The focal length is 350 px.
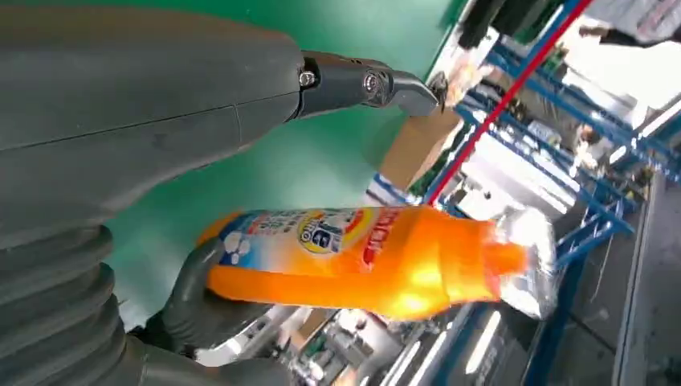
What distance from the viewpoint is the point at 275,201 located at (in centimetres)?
64.6
